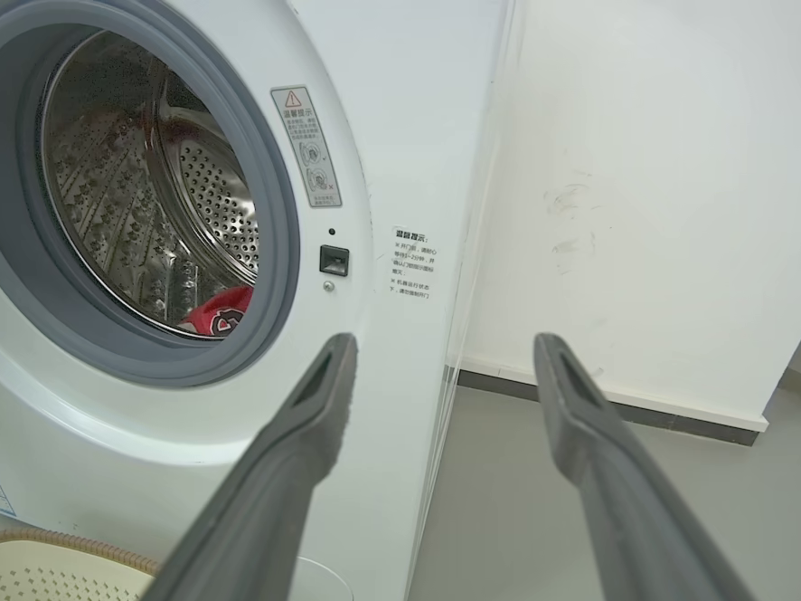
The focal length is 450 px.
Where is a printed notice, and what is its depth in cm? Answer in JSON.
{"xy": [414, 254], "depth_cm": 30.9}
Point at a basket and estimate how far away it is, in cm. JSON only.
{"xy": [36, 589], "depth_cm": 46.6}
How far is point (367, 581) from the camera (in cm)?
48.0
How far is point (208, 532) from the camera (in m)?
0.063
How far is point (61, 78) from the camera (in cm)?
41.4
